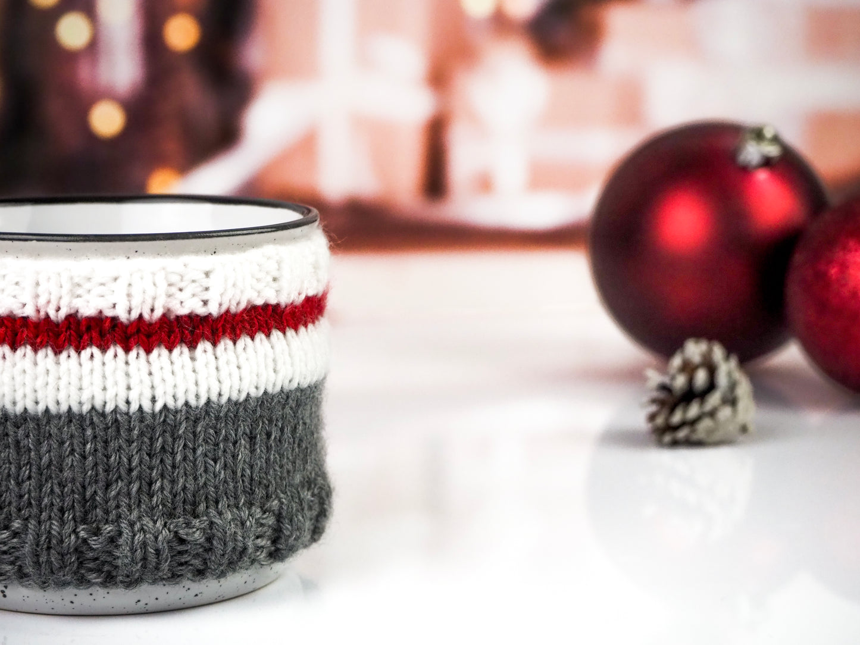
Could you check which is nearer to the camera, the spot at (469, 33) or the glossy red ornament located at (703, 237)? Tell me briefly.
The glossy red ornament located at (703, 237) is nearer.
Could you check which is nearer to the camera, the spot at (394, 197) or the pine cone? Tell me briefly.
The pine cone is nearer.
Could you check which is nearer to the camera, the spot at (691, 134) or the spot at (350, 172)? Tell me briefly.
The spot at (691, 134) is nearer.
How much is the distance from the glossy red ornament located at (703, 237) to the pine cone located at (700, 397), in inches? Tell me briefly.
About 2.6 inches apart.
